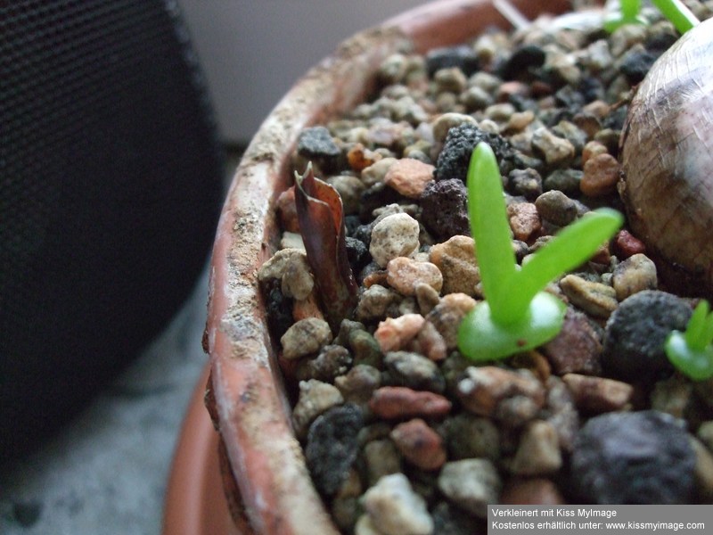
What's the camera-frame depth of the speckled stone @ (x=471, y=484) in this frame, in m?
0.096 m
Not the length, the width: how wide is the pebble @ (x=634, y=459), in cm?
1.2 cm
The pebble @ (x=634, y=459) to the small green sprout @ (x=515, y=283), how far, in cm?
2.0 cm
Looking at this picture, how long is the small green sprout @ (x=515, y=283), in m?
0.020 m
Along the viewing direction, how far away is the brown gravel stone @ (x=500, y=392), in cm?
9.8 cm
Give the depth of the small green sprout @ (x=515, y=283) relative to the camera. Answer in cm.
10.0 cm
